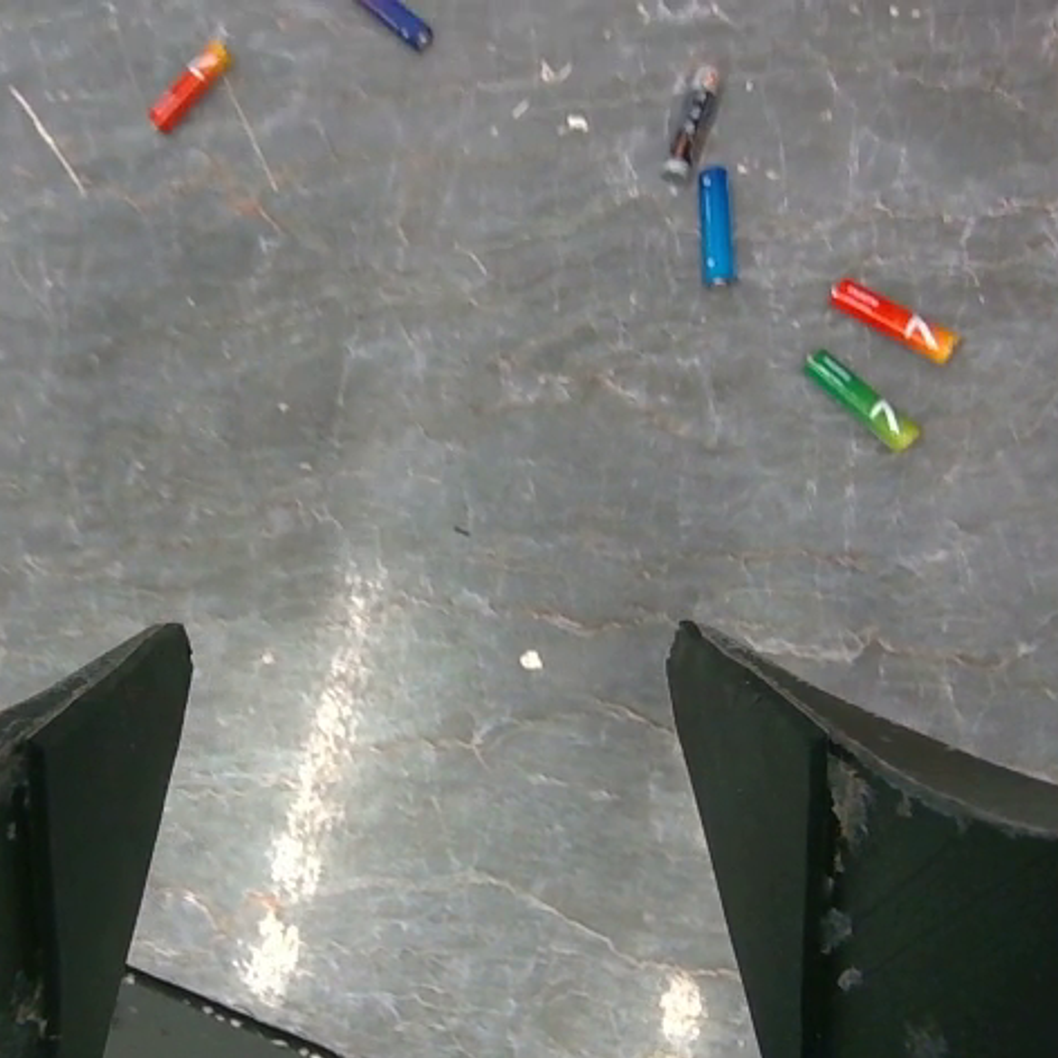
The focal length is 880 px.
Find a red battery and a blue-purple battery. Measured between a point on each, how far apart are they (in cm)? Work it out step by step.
Red battery: pixel (214, 57), depth ≈ 36.1 cm
Blue-purple battery: pixel (713, 189), depth ≈ 30.8 cm
Gap across the image ≈ 20.5 cm
Depth gap = 36.1 - 30.8 = 5.3 cm
Straight-line distance = sqrt(gap across the image^2 + depth gap^2) = sqrt(20.5^2 + 5.3^2) = 21.2 cm
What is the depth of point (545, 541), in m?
0.313
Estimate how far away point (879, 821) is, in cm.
8.2
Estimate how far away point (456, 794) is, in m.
0.307
